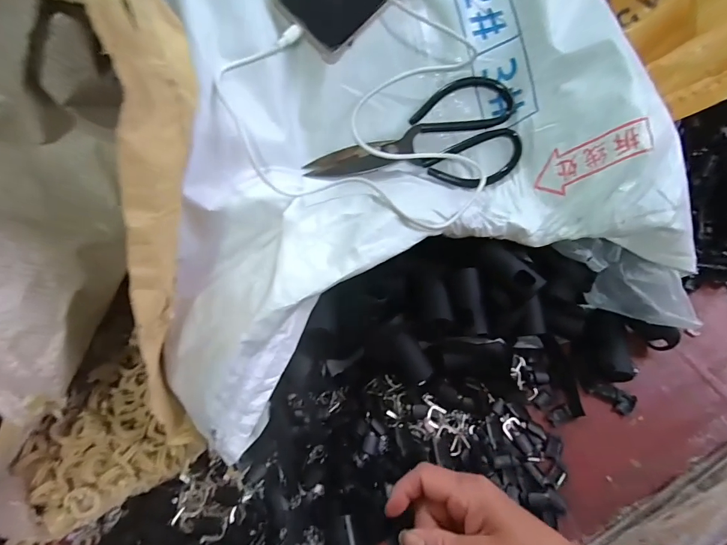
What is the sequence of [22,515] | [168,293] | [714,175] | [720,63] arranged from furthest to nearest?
[714,175]
[720,63]
[22,515]
[168,293]

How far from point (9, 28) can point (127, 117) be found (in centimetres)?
10.5

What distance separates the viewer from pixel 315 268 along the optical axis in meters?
0.28

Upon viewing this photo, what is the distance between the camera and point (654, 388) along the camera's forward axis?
1.278ft

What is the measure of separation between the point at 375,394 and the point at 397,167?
0.713 feet

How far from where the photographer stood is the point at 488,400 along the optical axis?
0.37m

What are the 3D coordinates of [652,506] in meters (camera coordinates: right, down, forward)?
(0.240, 0.195, 0.329)

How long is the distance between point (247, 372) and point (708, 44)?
0.51 m

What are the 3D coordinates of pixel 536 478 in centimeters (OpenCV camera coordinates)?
(15.1, 17.9, 34.4)

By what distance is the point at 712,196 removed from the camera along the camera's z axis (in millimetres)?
426

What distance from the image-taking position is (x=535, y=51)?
0.36m

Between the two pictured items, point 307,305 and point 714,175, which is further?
point 714,175

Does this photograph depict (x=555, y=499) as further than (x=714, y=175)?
No

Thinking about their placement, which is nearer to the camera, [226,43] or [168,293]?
[168,293]

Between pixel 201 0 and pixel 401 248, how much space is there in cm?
26.1

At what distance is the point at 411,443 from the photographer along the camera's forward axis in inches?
13.24

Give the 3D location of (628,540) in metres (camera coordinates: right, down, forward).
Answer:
(0.211, 0.213, 0.314)

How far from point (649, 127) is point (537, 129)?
0.09 metres

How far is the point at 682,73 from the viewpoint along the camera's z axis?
1.245 feet

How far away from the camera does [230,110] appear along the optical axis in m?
0.33

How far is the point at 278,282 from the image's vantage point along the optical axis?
0.28 meters

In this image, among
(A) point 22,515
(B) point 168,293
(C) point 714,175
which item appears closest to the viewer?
(B) point 168,293

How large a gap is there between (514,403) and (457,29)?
0.35 meters
